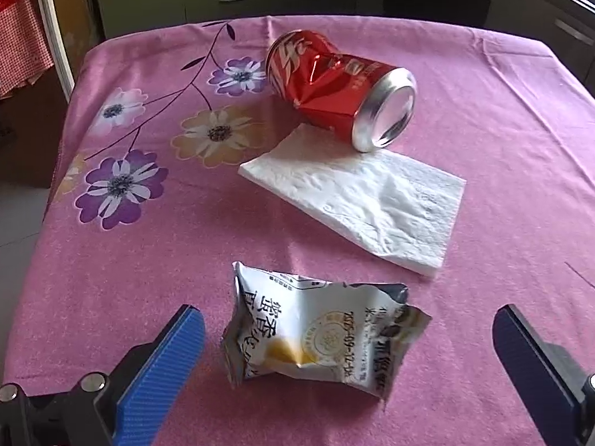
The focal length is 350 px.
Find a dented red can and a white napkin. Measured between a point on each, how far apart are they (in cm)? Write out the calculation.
Dented red can: pixel (361, 99), depth ≈ 20.5 cm
White napkin: pixel (393, 204), depth ≈ 21.7 cm
Offset in the image plane ≈ 6.7 cm
Depth offset = 21.7 − 20.5 = 1.2 cm
Total distance = √(offset in the image plane² + depth offset²) = √(6.7² + 1.2²) = 6.8 cm
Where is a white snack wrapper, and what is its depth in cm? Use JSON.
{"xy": [294, 326], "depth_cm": 13.1}
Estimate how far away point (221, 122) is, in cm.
25.8
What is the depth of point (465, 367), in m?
0.157
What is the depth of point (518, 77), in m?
0.378
